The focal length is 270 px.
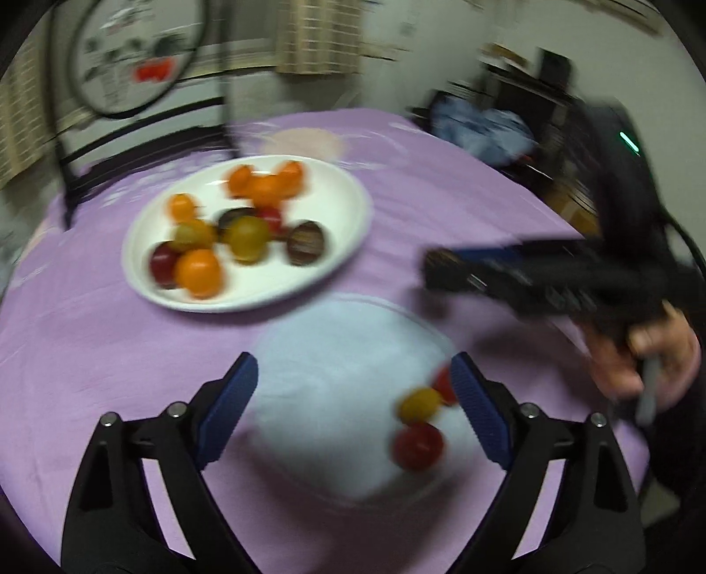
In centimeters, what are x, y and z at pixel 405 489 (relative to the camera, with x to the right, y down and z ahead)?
(3.1, 12.4, 12.4)

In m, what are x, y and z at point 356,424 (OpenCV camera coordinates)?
(0.002, 0.091, 0.155)

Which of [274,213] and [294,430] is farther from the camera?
[274,213]

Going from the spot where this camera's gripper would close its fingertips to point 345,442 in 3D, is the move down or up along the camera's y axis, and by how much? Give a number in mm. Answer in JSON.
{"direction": "down", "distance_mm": 64}

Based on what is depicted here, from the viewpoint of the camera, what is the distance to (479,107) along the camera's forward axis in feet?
4.104

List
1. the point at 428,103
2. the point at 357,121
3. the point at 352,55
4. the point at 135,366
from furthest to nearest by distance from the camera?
the point at 428,103 → the point at 352,55 → the point at 357,121 → the point at 135,366

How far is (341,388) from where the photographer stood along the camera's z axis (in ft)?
0.563

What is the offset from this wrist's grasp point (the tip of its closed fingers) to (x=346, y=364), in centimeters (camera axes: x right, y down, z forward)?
(-0.5, 2.4, 5.3)

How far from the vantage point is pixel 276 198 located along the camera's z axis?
10.12 inches

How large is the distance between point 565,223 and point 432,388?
42.1 centimetres

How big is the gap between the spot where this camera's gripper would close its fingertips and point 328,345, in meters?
0.066

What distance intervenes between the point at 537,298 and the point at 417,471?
0.111m

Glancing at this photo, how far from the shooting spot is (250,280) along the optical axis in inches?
8.58

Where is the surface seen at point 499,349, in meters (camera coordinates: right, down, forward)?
(0.122, 0.057, 0.198)

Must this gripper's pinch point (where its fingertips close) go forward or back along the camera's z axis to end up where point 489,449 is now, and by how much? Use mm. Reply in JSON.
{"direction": "back", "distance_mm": 62}

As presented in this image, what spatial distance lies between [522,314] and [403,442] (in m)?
0.093

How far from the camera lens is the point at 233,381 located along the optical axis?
8.8 cm

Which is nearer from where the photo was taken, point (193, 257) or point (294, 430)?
point (294, 430)

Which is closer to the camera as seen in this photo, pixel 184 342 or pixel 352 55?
pixel 184 342

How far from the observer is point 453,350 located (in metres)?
0.197

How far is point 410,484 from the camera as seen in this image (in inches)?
4.99

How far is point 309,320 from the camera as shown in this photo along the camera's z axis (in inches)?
8.06

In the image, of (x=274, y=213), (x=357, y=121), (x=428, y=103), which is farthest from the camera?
(x=428, y=103)

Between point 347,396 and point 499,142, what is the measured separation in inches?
44.46

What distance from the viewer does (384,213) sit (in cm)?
31.4

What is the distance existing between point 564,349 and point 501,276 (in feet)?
0.535

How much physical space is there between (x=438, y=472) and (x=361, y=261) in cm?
19.0
